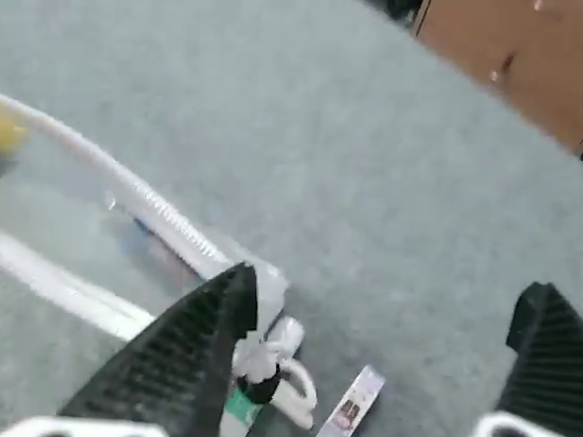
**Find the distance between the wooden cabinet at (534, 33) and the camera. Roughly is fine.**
I'd say 1039 millimeters.

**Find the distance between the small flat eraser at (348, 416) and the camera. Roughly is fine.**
I'd say 294 millimeters.

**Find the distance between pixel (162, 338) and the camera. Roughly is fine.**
I'd say 100 millimeters.

